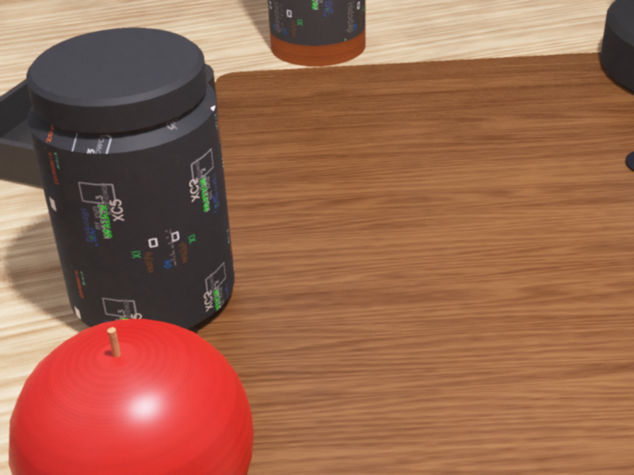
the spot at <111, 326> depth (from camera) - 0.32 metres
the jar at pixel <133, 175> depth from viewpoint - 0.37 metres
spatial distance the spot at <163, 417> to the jar at pixel <133, 175> - 0.11 metres
the spot at <163, 417> vs the spot at <93, 100> farther - the spot at <93, 100>
camera range to the spot at <58, 409> - 0.29 metres
the spot at <111, 326>–the spot at <55, 454> distance - 0.05 metres
3D dist the spot at <93, 100> to the spot at <58, 409> - 0.12 metres
